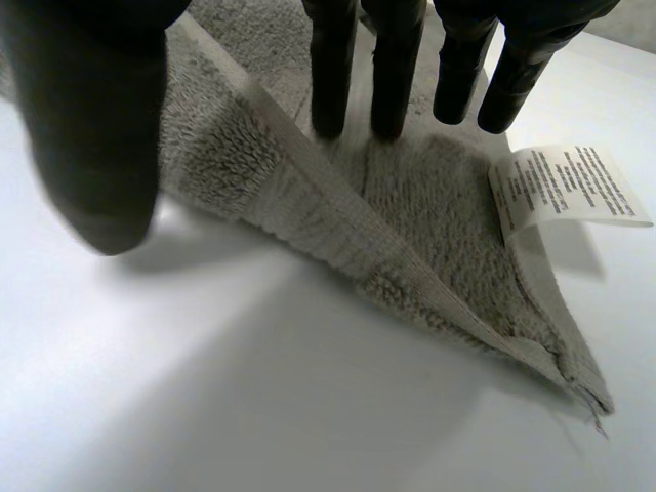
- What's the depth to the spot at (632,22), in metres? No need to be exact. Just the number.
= 0.48
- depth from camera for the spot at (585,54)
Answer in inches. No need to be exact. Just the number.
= 16
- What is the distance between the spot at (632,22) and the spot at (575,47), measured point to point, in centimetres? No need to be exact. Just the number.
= 12
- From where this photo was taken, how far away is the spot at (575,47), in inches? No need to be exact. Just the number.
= 17
